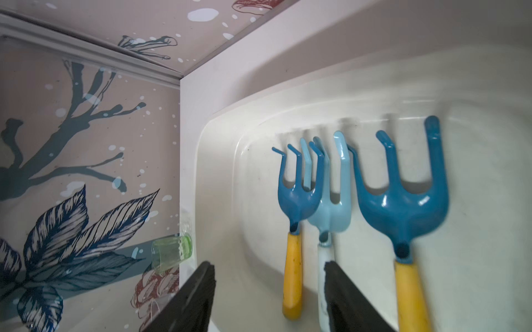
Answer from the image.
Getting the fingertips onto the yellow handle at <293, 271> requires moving 0.033m to the right, 0.133m down and 0.093m forward.
